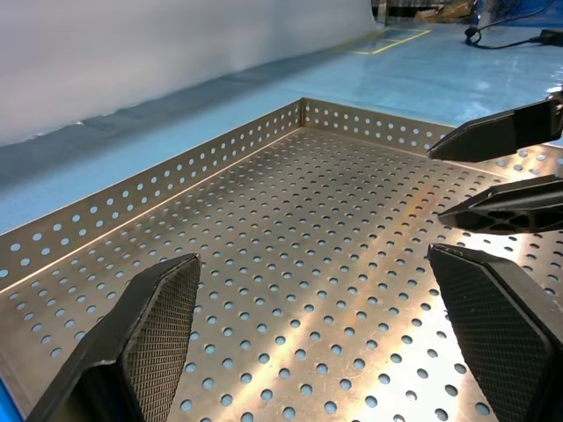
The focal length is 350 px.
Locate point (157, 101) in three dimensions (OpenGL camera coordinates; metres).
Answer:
(-0.212, 0.198, -0.591)

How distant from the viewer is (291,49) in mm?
825

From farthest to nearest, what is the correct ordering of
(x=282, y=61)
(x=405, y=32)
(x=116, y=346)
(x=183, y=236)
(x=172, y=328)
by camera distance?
(x=405, y=32) → (x=282, y=61) → (x=183, y=236) → (x=172, y=328) → (x=116, y=346)

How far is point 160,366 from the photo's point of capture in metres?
0.073

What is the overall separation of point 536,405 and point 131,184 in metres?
0.312

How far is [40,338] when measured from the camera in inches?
8.38

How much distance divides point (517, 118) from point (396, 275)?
0.124 metres

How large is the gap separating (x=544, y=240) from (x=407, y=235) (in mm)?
102

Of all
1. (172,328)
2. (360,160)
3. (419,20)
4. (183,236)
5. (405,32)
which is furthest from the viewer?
(419,20)

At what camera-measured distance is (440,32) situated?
39.97 inches

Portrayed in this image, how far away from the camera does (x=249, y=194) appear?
330 mm

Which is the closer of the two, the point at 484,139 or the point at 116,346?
the point at 116,346

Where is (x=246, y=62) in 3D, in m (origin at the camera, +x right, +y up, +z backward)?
(-0.073, 0.331, -0.739)

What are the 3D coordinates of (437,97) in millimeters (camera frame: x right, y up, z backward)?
(255, 195, -557)

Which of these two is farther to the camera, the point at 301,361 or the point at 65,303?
the point at 65,303

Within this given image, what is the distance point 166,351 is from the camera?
7.6 centimetres

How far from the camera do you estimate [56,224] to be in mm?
270

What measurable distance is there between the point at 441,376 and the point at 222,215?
0.661ft

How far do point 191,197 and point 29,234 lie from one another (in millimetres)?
131

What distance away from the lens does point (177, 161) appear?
337 mm

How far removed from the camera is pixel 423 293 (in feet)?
0.747

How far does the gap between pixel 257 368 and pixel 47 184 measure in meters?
0.329
